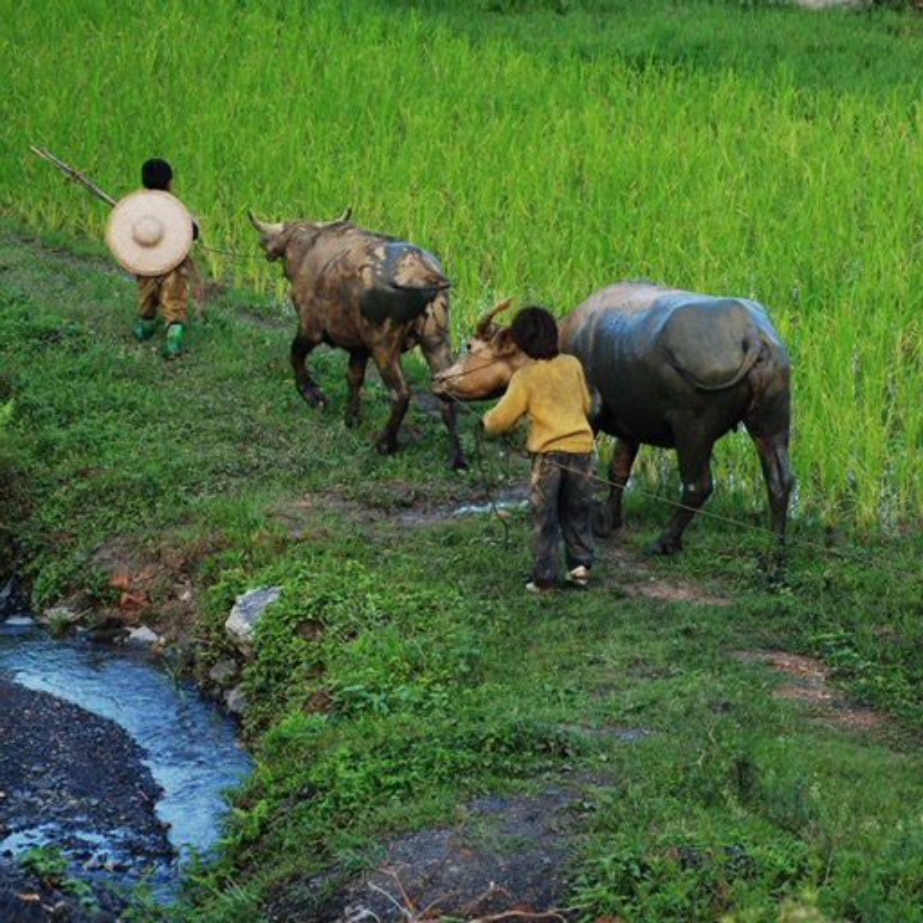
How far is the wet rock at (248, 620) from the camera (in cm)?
1559.9
